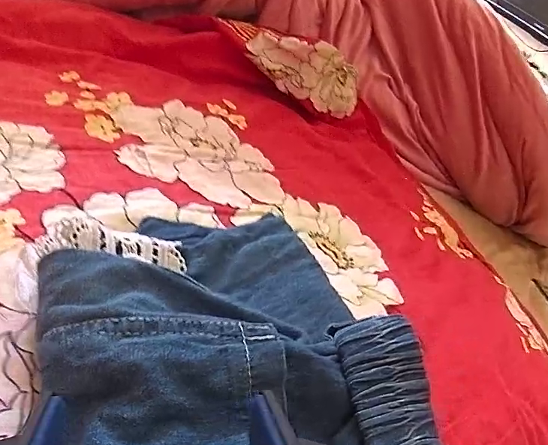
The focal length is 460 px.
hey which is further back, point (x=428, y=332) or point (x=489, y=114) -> point (x=489, y=114)
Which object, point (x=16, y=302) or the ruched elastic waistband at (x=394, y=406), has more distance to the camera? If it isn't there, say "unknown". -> point (x=16, y=302)
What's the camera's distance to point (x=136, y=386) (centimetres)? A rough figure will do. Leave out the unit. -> 14
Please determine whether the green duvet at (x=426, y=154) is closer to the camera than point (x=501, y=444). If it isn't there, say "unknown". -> unknown
